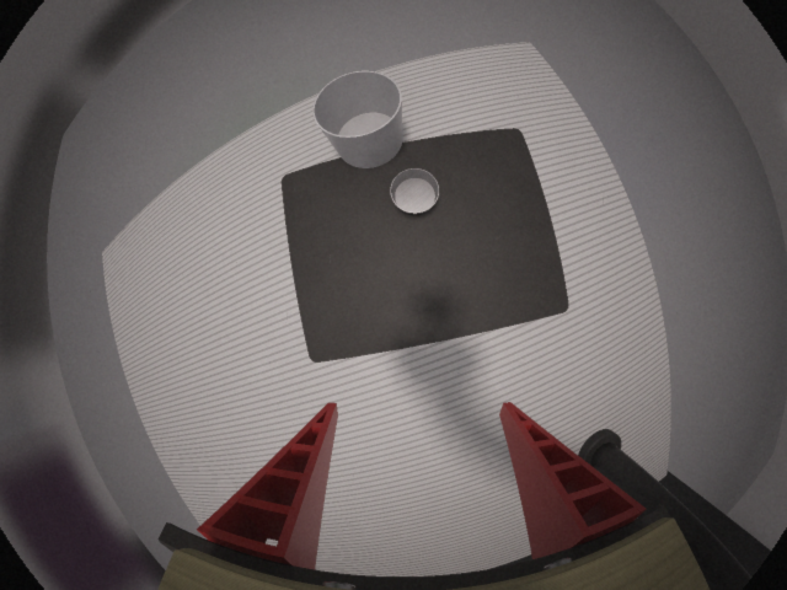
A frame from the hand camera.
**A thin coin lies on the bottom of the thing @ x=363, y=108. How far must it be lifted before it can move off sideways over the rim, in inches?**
3.8

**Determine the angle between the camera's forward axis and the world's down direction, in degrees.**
5

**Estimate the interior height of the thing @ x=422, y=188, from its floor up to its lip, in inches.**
1.0

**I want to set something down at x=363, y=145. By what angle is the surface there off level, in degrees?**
87

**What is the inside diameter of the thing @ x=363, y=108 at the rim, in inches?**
4.4

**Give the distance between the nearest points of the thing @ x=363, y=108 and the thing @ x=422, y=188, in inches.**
1.5

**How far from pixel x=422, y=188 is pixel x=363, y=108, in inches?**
6.6

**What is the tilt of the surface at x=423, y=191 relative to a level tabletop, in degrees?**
0

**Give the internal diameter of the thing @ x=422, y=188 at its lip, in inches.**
2.5

